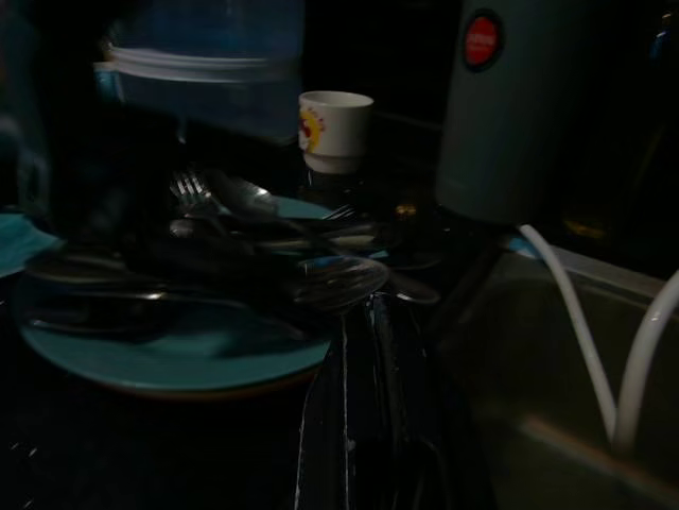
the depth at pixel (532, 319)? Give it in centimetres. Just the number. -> 40.8
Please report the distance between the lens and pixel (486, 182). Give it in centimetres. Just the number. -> 40.9
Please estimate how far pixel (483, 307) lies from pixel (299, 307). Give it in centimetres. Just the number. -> 21.6
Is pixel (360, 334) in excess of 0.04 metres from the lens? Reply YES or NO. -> YES.
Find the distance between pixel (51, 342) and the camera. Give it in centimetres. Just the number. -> 20.3
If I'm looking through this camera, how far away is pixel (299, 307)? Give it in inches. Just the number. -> 8.9
